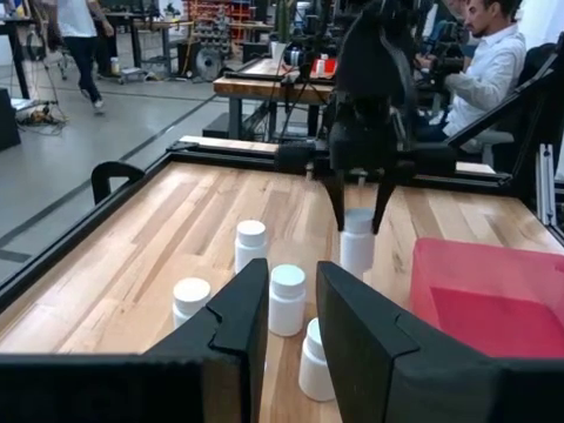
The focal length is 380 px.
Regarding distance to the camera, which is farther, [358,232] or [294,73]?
[294,73]

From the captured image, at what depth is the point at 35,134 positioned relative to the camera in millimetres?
3404

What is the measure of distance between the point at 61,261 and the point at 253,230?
0.269 metres

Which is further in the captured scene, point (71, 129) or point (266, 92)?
point (71, 129)

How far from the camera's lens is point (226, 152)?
0.868 meters

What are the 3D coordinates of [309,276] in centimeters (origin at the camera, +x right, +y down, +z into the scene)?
(3.6, 8.7, 50.9)

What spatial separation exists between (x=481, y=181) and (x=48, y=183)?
8.743 feet

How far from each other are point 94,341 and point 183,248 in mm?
189

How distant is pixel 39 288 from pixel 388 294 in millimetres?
434

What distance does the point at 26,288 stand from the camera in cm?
44.5

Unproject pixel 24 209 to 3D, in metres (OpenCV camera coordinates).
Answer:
(-1.565, -0.011, 2.215)

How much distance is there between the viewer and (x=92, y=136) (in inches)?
134.79

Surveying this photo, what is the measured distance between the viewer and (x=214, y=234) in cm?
58.6

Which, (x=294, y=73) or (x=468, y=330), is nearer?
(x=468, y=330)

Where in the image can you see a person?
[489, 71]

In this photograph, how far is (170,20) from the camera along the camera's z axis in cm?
486.8

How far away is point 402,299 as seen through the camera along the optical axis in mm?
481

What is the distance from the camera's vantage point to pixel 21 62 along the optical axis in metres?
3.561
